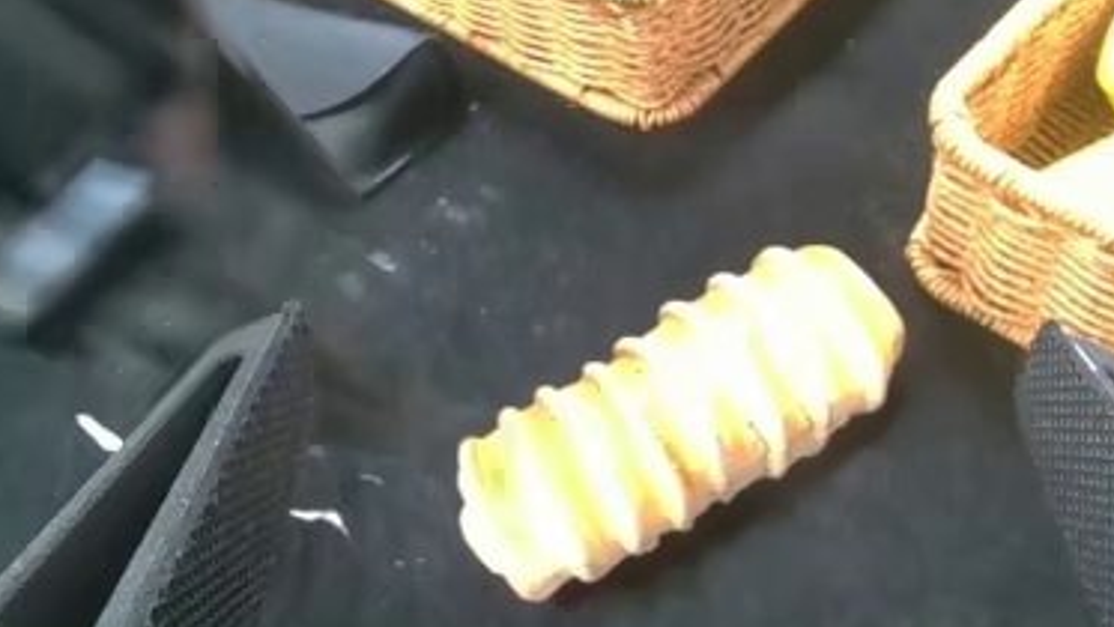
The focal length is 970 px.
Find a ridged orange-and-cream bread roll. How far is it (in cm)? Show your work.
Position in the image: (724, 395)
Endpoints: (472, 544), (882, 292)
Apparent span = sqrt((882 - 472)^2 + (544 - 292)^2) = 481 px
Actual span ≈ 14.6 cm
Depth = focal length * actual span / apparent span = 970 * 14.6 / 481 = 29.4 cm
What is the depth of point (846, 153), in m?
0.366
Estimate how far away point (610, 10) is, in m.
0.349
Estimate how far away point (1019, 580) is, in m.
0.274
